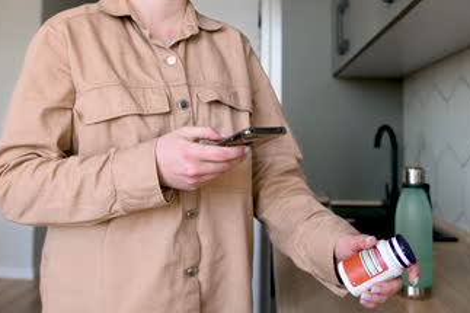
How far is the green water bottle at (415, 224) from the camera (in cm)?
80.7
